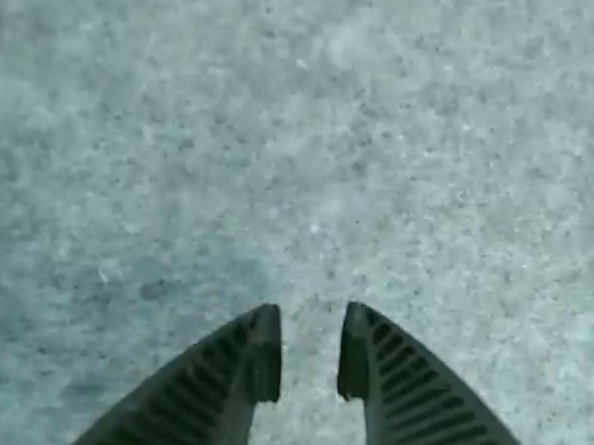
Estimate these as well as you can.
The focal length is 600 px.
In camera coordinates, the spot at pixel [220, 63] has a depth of 6 inches.
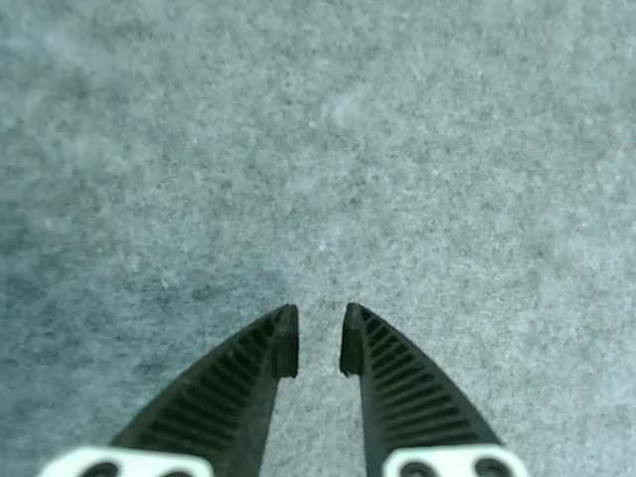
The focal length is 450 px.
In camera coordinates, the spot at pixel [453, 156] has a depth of 7 inches.
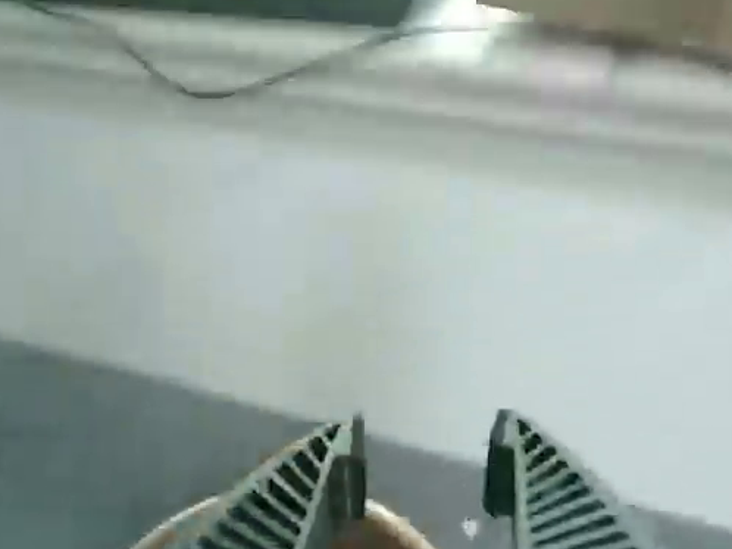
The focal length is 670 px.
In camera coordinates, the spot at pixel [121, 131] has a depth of 21 inches.
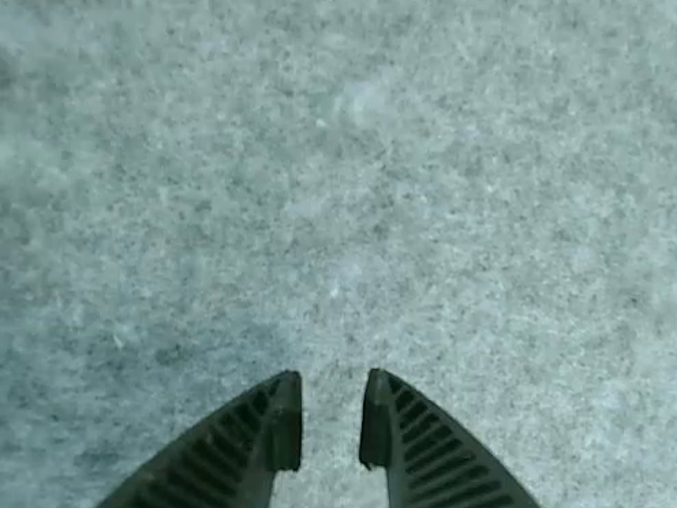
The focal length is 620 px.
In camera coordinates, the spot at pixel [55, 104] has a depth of 6 inches.
